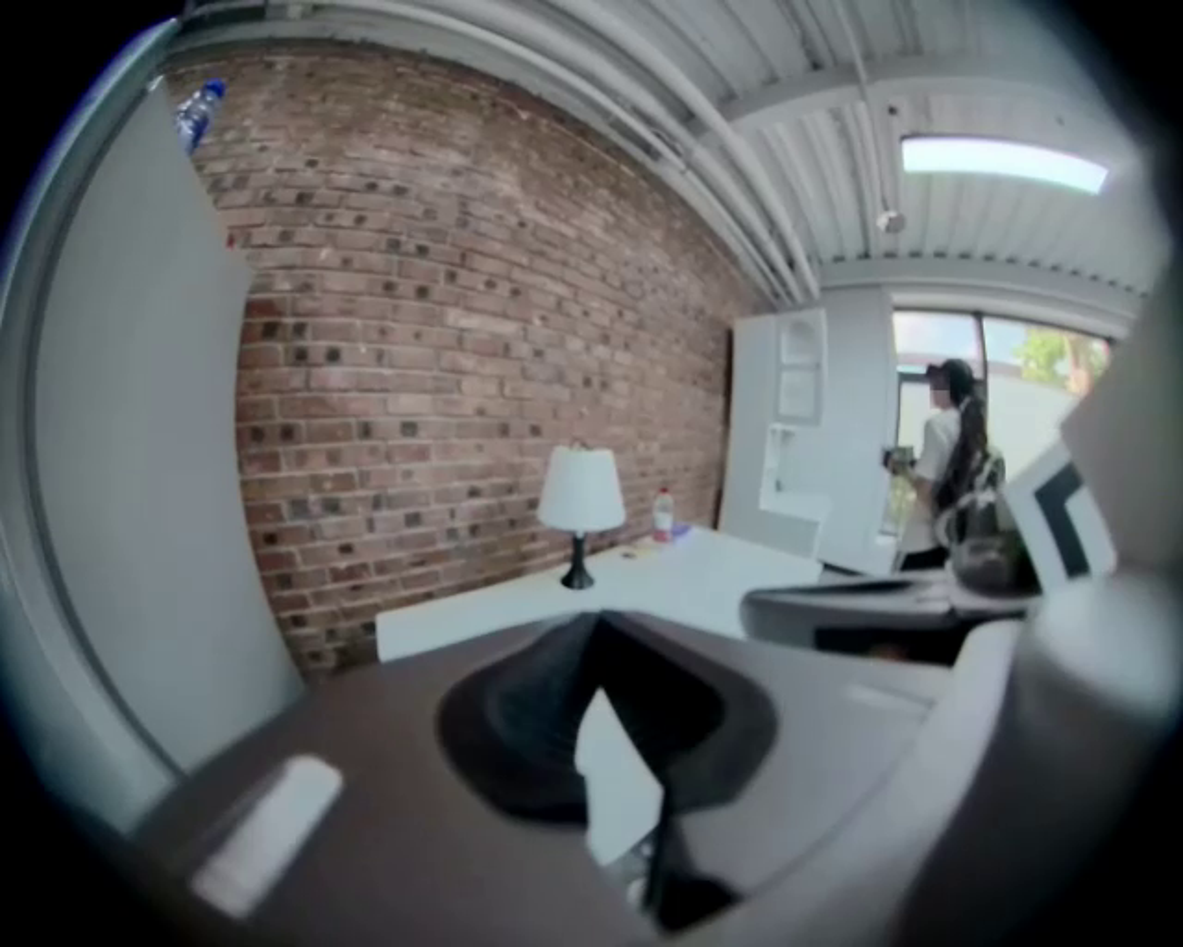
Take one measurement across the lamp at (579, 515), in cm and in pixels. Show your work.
Real span ≈ 18.5 cm
Edge pixels: (543, 523), (623, 507)
Apparent span = √((623 − 543)² + (523 − 507)²) = 82 px
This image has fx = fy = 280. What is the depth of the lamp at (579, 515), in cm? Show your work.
Depth = focal length × real span / apparent span = 280 × 18.5 / 82 = 63.2 cm
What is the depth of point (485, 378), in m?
0.715
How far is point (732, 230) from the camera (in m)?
1.422
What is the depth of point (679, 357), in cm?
128.3
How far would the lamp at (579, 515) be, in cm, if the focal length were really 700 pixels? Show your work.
Depth = focal length × real span / apparent span = 700 × 18.5 / 82 = 157.9 cm
